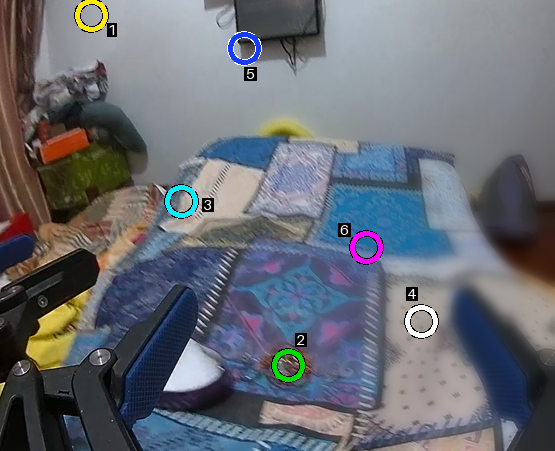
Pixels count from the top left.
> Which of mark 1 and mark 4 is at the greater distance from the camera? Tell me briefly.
Mark 1, I'd say.
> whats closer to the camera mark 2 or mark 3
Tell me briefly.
The nearer one is mark 2.
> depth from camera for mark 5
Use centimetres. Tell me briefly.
It's about 139.6 centimeters away.
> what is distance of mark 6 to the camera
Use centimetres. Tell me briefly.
Maybe 54.8 centimeters.
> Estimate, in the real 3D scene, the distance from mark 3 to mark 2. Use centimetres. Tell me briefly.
It's about 52.2 centimeters.
